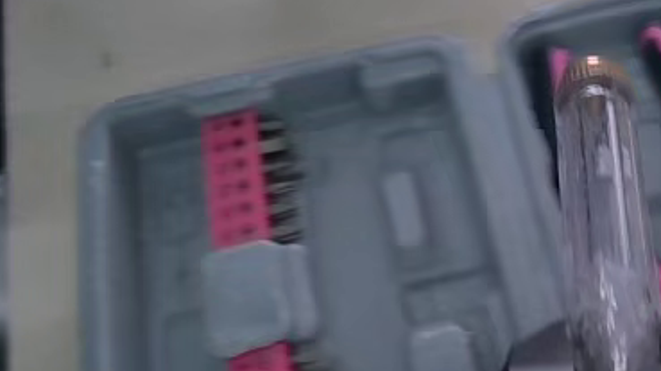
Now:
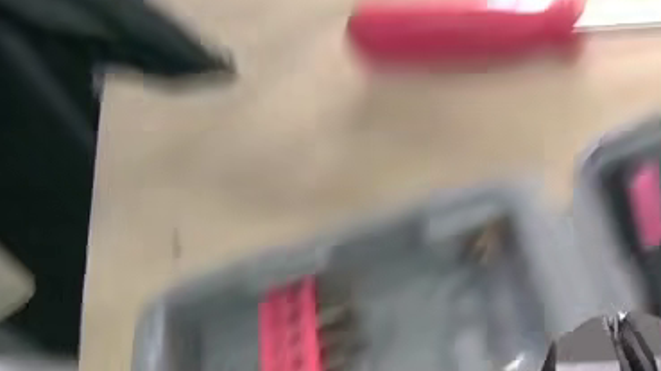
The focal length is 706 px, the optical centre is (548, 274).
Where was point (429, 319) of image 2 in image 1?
[363, 158]
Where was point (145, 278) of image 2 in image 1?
[71, 89]
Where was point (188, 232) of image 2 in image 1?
[115, 47]
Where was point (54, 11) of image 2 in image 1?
out of view
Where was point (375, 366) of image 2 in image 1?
[313, 194]
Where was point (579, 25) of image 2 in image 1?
out of view
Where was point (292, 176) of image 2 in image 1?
[225, 4]
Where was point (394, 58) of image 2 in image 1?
out of view
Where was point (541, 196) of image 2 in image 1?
[473, 59]
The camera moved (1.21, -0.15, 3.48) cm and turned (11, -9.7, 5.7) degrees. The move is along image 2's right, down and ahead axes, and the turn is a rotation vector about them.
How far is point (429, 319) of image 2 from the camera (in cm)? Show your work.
In image 1: (363, 158)
Lens distortion: small
With the camera's turn undone = (363, 158) rotated by (-11, 9.7, -5.7) degrees = (484, 308)
Parallax in x = 484 − 429 = 55 px
Pixels from centre = 484 − 548 = -64 px
Depth = (focal length × move right − pixels from centre × move ahead) / parallax = (706 × 1.21 − (-64) × 3.48) / 55 = (854.26 − (-222.72)) / 55 = 1076.98 / 55 = 19.6 cm
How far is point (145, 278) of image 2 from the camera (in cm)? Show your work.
In image 1: (71, 89)
Lens distortion: too large to triangulate
Depth ≈ 23.8 cm
